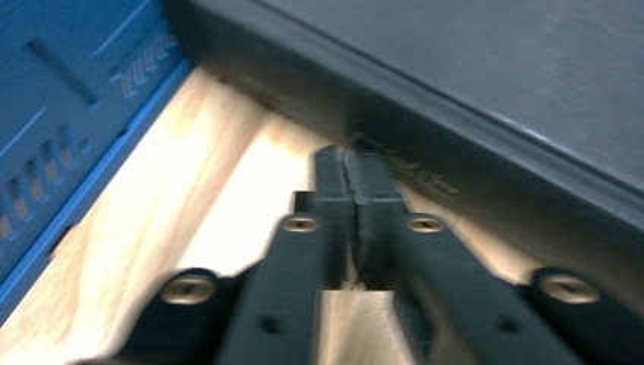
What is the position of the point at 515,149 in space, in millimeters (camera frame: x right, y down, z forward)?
(41, -7, 70)

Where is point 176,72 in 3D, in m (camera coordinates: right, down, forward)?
(-0.058, -0.044, 0.131)

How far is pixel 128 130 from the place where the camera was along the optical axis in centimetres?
12.0

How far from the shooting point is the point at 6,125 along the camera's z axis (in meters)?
0.084

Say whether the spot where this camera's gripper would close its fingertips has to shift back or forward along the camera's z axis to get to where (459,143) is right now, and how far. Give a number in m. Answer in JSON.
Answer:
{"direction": "back", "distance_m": 0.033}

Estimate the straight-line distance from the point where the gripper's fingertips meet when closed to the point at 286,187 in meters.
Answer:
0.019

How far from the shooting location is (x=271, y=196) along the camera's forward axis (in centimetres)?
11.3

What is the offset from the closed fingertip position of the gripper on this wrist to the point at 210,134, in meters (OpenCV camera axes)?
(-0.047, -0.014, 0.016)

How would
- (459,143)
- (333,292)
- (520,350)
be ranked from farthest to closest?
(333,292), (459,143), (520,350)

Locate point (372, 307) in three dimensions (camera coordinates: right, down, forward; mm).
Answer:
(15, 37, 97)

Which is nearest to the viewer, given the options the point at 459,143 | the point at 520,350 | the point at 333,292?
the point at 520,350

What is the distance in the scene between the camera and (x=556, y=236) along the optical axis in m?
0.079

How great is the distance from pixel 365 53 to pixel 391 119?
0.056ft

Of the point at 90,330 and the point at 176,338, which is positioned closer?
the point at 176,338

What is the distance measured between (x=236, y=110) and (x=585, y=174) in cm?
11.0

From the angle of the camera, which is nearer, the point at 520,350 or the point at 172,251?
the point at 520,350

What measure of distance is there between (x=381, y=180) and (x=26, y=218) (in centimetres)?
10.5

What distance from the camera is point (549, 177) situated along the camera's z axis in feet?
0.223

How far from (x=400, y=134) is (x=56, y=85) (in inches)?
3.79

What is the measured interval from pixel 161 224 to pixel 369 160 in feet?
0.237

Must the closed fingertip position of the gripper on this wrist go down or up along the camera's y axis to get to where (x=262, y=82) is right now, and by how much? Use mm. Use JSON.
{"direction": "up", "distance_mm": 31}

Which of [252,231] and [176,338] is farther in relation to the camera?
[252,231]

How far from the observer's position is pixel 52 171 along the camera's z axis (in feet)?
0.327

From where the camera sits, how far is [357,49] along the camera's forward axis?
0.267ft

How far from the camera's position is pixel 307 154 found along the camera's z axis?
119mm

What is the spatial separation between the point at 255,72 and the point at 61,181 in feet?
0.234

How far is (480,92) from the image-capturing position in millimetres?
75
